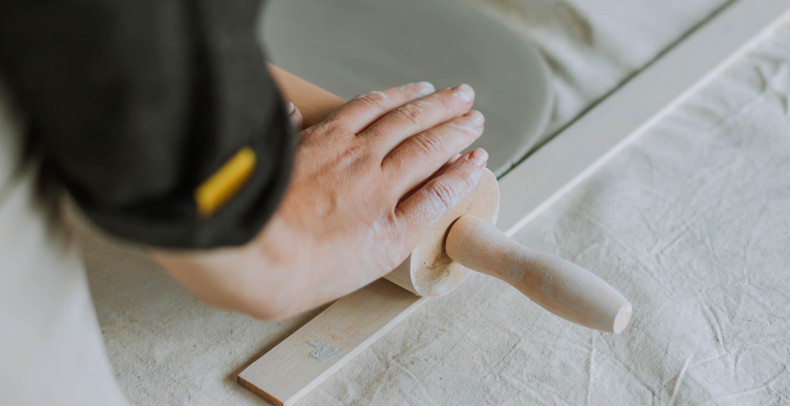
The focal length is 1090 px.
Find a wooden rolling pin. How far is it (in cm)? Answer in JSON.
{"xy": [484, 246], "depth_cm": 62.8}
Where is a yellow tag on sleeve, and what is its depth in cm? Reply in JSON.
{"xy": [224, 182], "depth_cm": 43.8}
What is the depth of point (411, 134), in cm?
64.3
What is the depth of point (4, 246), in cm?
46.5
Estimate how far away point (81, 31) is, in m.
0.412
